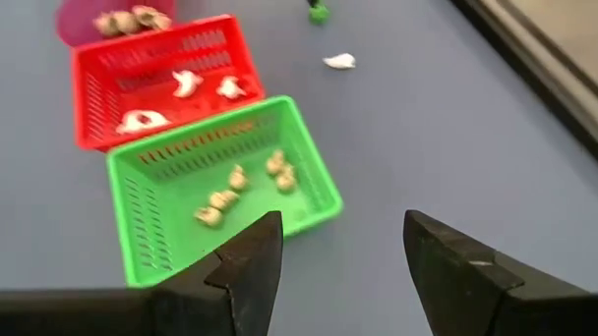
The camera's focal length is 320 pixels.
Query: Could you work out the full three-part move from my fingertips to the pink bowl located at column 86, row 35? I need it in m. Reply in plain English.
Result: 0.261 metres to the left, 0.081 metres up and 0.280 metres forward to reach the pink bowl located at column 86, row 35.
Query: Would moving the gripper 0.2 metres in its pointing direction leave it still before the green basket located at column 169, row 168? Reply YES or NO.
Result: NO.
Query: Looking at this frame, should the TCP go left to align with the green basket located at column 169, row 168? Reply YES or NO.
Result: YES.
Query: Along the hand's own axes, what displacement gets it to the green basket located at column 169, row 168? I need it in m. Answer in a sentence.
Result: In gripper coordinates, the offset from the fingertips to the green basket located at column 169, row 168 is 0.137 metres to the left, 0.033 metres down and 0.164 metres forward.
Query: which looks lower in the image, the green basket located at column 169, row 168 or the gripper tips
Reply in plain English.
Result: The gripper tips are lower in the image.
